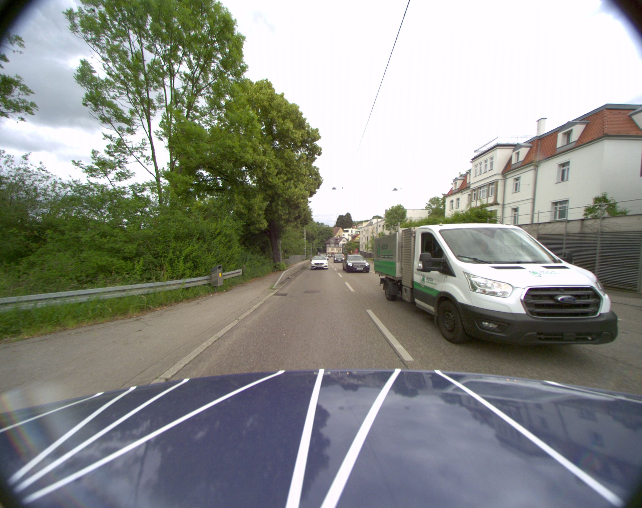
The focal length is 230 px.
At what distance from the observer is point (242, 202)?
43.5ft

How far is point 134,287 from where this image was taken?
6.93 meters

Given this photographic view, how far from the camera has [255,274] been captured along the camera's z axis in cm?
1436

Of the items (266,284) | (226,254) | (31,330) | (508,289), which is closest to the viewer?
(508,289)

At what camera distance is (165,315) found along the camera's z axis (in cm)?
657

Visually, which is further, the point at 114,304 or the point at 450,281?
the point at 114,304

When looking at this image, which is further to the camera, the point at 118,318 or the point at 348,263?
the point at 348,263

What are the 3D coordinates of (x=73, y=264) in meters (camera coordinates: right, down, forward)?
(-7.73, 0.25, 7.01)

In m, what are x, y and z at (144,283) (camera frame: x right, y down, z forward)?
(-5.64, 0.84, 7.14)

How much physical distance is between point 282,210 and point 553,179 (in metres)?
25.1

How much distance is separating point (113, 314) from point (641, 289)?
1926cm

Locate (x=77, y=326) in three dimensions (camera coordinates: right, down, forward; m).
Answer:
(-5.62, 1.61, 5.18)

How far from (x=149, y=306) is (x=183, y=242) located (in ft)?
8.81

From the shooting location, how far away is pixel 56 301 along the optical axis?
525 cm

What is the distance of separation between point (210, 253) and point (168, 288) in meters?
2.84

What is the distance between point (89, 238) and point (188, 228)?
3103 millimetres

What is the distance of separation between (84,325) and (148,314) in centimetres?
135

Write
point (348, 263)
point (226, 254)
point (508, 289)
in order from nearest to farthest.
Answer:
point (508, 289)
point (226, 254)
point (348, 263)

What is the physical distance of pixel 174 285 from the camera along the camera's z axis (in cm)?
745

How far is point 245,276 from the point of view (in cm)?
1311

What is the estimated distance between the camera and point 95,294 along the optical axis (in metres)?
5.97

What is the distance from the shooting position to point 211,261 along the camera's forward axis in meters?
9.83

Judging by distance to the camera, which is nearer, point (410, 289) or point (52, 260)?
point (410, 289)
